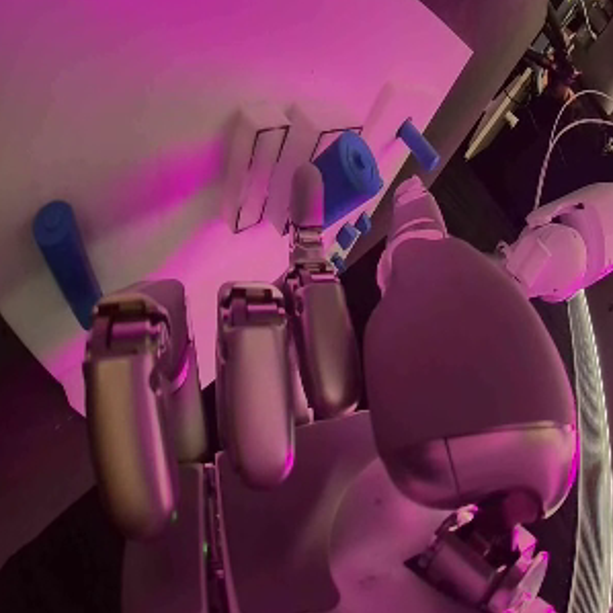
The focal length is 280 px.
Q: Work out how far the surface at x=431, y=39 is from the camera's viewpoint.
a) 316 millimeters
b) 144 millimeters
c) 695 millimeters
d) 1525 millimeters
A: b)
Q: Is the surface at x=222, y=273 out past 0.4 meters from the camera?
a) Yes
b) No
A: b)
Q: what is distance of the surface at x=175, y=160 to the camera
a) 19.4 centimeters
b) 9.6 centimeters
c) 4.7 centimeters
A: b)
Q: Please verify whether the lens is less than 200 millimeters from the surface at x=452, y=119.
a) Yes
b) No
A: b)
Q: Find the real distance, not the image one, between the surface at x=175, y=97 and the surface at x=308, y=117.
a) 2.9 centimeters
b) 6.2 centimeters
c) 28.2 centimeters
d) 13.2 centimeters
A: b)
